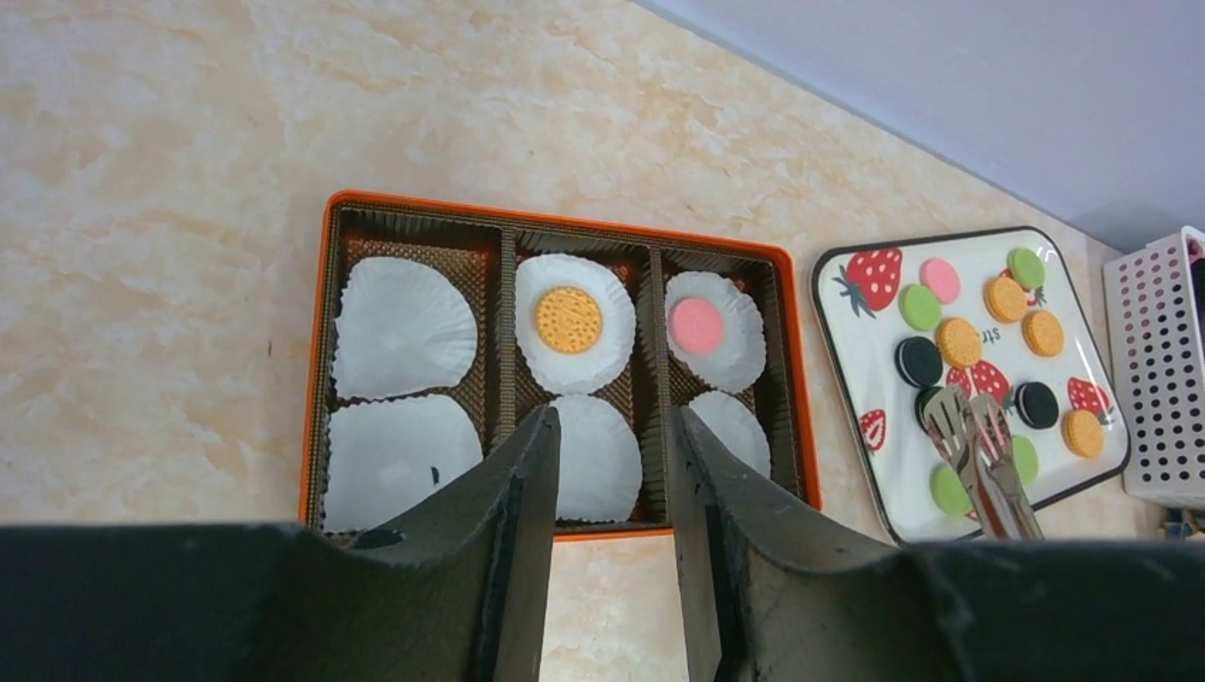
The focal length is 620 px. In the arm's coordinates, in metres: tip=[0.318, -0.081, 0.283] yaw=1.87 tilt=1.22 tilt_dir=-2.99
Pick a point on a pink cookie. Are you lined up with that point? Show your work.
Pink cookie: pixel (698, 327)
Spot straight below the gripper: (449, 497)
Error right in the image ~ 0.173 m
Error up in the image ~ 0.132 m
Image right, in the arm's axes = (cos(yaw), sin(yaw)) = (cos(1.87), sin(1.87)) = (-0.295, 0.956)
Image up, in the arm's axes = (-sin(yaw), cos(yaw)) = (-0.956, -0.295)
Move = error right * image right + error up * image up = 0.173 * (-0.295, 0.956) + 0.132 * (-0.956, -0.295) = (-0.177, 0.126) m
Goal = tip + move = (0.318, -0.081) + (-0.177, 0.126) = (0.141, 0.045) m
Distance to move = sqrt((-0.177)**2 + 0.126**2) = 0.217 m
Lined up (within 0.02 m)? 0.217 >= 0.02, so no
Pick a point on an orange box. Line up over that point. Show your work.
Orange box: pixel (320, 354)
Spot straight below the gripper: (449, 497)
Error right in the image ~ -0.083 m
Error up in the image ~ 0.072 m
Image right, in the arm's axes = (cos(yaw), sin(yaw)) = (cos(1.87), sin(1.87)) = (-0.295, 0.956)
Image up, in the arm's axes = (-sin(yaw), cos(yaw)) = (-0.956, -0.295)
Move = error right * image right + error up * image up = -0.083 * (-0.295, 0.956) + 0.072 * (-0.956, -0.295) = (-0.044, -0.101) m
Goal = tip + move = (0.318, -0.081) + (-0.044, -0.101) = (0.274, -0.182) m
Distance to move = sqrt((-0.044)**2 + (-0.101)**2) = 0.110 m
Lined up before the move (within 0.02 m)? 0.110 >= 0.02, so no
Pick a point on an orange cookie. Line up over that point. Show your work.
Orange cookie: pixel (570, 321)
Spot straight below the gripper: (449, 497)
Error right in the image ~ 0.070 m
Error up in the image ~ 0.121 m
Image right, in the arm's axes = (cos(yaw), sin(yaw)) = (cos(1.87), sin(1.87)) = (-0.295, 0.956)
Image up, in the arm's axes = (-sin(yaw), cos(yaw)) = (-0.956, -0.295)
Move = error right * image right + error up * image up = 0.070 * (-0.295, 0.956) + 0.121 * (-0.956, -0.295) = (-0.136, 0.031) m
Goal = tip + move = (0.318, -0.081) + (-0.136, 0.031) = (0.182, -0.050) m
Distance to move = sqrt((-0.136)**2 + 0.031**2) = 0.139 m
Lined up before the move (within 0.02 m)? 0.139 >= 0.02, so no
